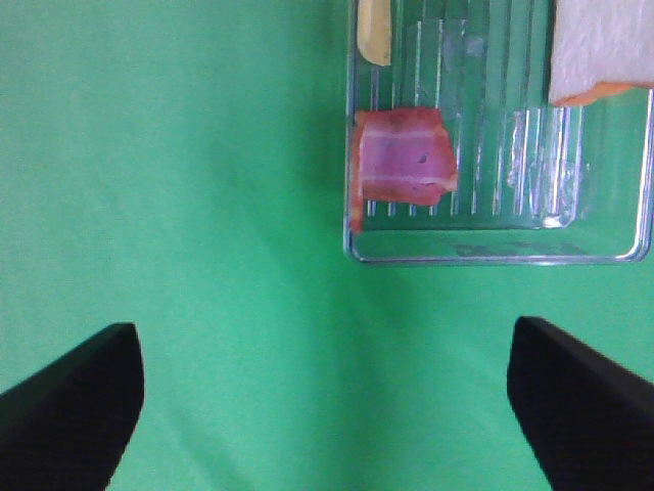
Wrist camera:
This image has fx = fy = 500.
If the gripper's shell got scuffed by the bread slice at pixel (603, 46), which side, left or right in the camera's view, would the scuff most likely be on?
right
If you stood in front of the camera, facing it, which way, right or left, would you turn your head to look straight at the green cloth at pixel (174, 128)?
right
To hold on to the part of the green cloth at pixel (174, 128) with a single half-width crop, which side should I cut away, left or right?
right
